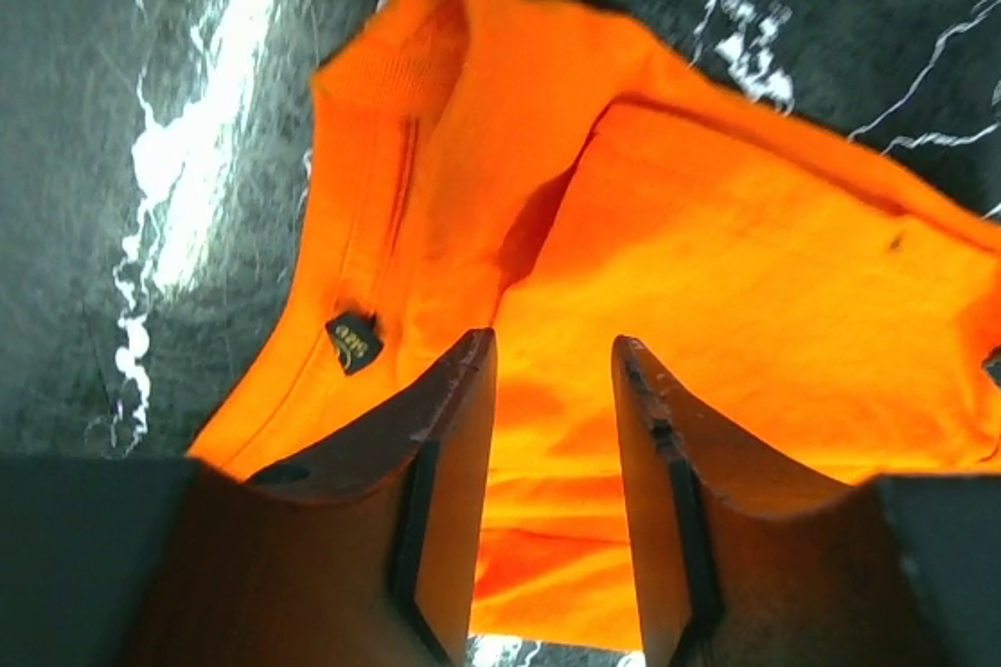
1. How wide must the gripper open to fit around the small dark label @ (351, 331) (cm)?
1.1cm
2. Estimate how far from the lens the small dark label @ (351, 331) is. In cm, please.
17.7cm
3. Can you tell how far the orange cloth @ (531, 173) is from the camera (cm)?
15.6cm
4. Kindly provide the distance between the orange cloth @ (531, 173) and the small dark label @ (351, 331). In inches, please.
2.5in
